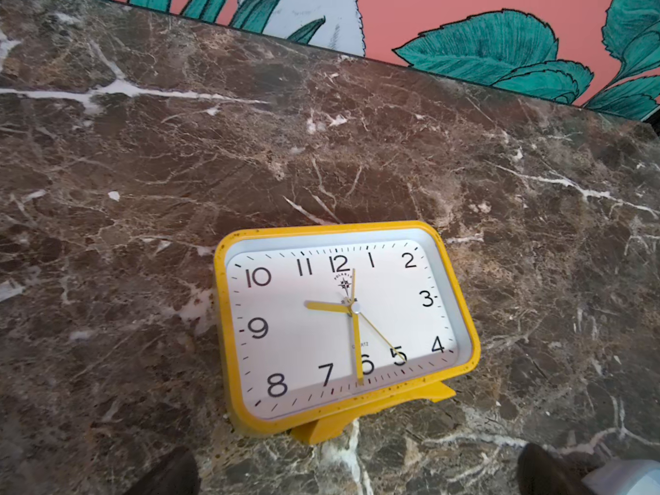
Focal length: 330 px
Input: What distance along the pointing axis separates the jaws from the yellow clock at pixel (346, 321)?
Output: 9.6 cm
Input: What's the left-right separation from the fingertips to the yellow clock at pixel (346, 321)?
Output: left: 0.5 cm
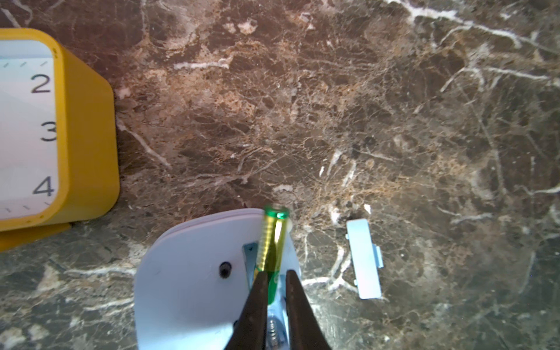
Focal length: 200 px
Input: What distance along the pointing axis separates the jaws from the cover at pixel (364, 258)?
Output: 4.8 cm
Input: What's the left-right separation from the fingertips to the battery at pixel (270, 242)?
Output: left: 0.2 cm
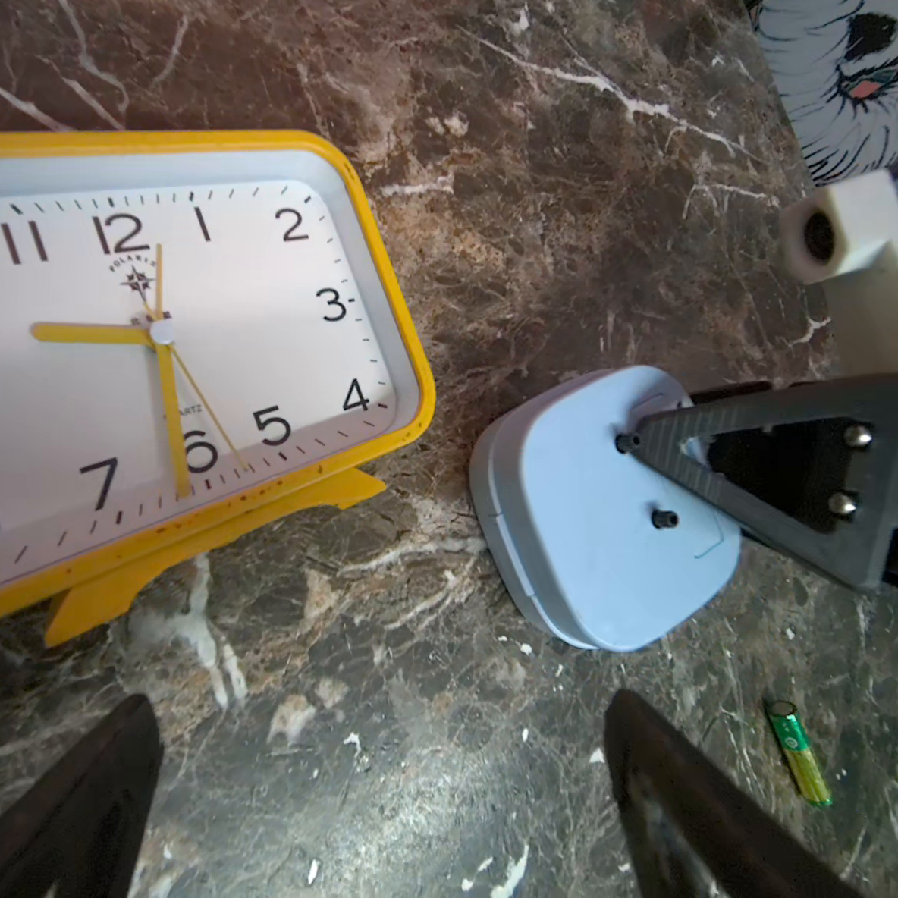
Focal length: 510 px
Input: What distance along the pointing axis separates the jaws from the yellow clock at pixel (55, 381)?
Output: 5.3 cm
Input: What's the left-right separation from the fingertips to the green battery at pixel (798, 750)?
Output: right: 22.2 cm
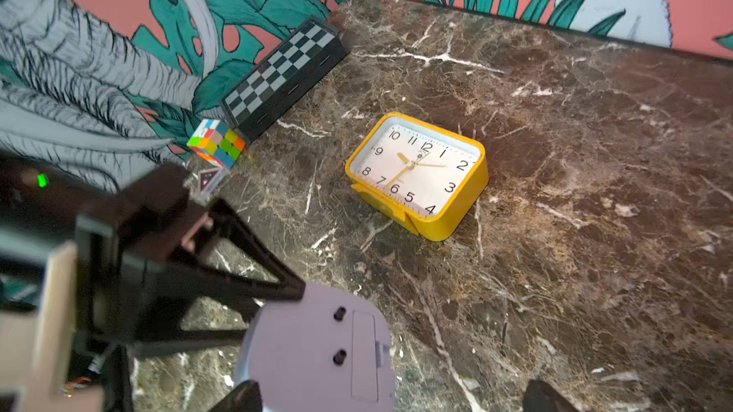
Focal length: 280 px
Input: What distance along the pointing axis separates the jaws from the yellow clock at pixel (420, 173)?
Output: 23.9 cm
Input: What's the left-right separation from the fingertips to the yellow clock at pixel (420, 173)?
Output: right: 3.1 cm
